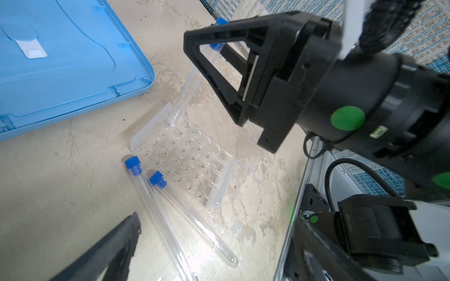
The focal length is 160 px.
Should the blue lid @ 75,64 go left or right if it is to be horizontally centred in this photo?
right

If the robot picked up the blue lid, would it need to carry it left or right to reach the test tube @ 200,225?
right

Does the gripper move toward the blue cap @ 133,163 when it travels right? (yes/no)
no

